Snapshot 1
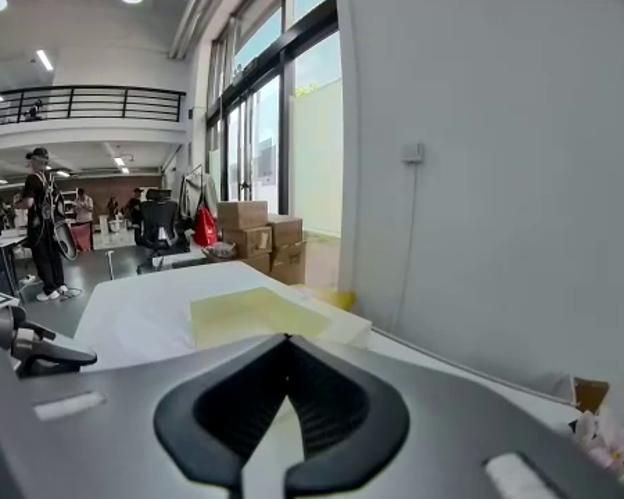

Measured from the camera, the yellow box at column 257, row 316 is 0.49 metres away.
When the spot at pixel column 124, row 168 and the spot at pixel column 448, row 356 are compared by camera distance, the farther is the spot at pixel column 124, row 168.
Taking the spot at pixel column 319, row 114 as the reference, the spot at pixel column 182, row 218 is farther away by 1.19 metres.
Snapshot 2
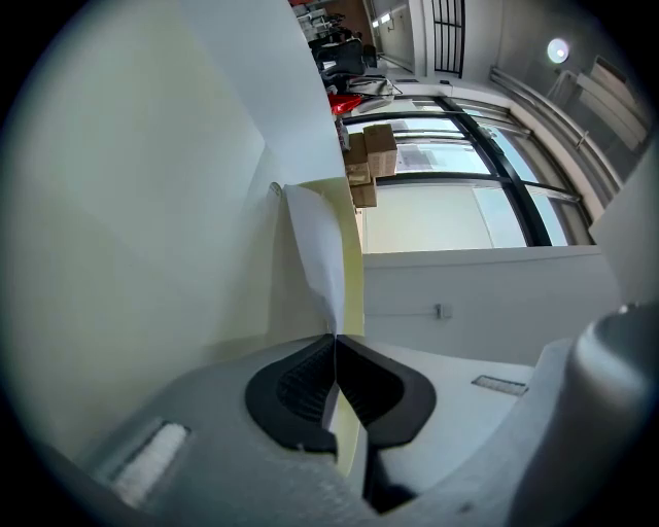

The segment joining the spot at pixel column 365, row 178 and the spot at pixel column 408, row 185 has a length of 0.84 metres.
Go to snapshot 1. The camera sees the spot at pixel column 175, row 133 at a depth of 3.70 metres.
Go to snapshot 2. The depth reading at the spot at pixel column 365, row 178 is 0.92 metres.
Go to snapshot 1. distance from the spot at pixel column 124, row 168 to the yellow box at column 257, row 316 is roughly 6.65 metres
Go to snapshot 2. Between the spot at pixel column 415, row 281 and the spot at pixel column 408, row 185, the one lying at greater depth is the spot at pixel column 408, row 185.
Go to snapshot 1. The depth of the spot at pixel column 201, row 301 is 0.43 metres.
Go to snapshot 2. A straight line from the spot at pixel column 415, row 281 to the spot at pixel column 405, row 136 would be 2.00 metres long.
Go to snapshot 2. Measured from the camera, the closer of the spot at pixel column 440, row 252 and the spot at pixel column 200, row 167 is the spot at pixel column 200, row 167.
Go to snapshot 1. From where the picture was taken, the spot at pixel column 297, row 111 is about 1.69 metres away.
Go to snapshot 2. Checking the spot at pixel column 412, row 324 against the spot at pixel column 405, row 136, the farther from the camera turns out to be the spot at pixel column 405, row 136.
